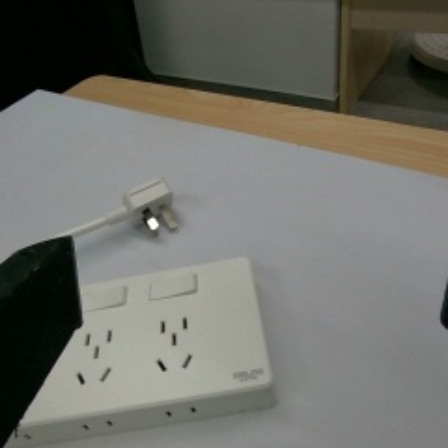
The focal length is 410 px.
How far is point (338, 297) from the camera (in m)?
0.25
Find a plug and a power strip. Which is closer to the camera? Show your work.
Plug: pixel (150, 198), depth ≈ 30.2 cm
Power strip: pixel (163, 363), depth ≈ 21.1 cm
Compare the depths: 21.1 < 30.2
Closer to the camera: power strip
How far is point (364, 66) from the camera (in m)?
1.50
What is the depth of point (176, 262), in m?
0.29
